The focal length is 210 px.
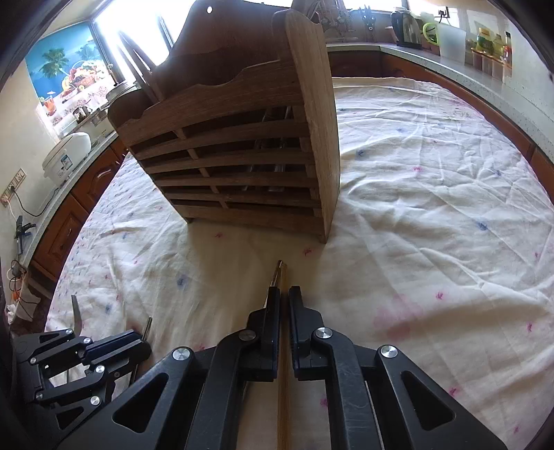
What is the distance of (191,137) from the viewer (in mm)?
104

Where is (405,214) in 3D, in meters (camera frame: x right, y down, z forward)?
(0.094, -0.017, 0.141)

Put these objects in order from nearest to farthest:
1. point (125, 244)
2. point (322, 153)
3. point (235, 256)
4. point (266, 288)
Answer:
1. point (322, 153)
2. point (266, 288)
3. point (235, 256)
4. point (125, 244)

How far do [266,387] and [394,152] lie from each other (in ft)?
0.756

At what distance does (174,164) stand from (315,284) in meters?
0.125

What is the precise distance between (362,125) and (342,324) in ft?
0.768

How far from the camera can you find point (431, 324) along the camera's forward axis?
0.309 ft

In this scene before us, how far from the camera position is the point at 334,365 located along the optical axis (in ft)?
0.204

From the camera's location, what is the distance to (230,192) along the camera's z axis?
0.456 ft

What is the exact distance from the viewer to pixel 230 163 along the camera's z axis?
0.113 meters

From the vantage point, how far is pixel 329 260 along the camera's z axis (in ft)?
0.454

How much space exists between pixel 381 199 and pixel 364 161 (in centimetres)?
5.3

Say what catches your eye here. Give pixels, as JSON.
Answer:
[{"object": "electric kettle", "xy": [407, 29]}, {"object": "rice cooker", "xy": [68, 158]}, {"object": "counter", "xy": [450, 62]}]

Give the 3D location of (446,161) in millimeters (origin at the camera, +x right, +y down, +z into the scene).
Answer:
(171, -79, 162)

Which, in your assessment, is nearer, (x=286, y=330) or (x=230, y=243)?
(x=286, y=330)

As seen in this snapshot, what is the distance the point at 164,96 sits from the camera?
0.267 ft

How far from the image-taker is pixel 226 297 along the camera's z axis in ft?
0.460

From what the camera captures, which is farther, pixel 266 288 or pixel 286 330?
pixel 266 288
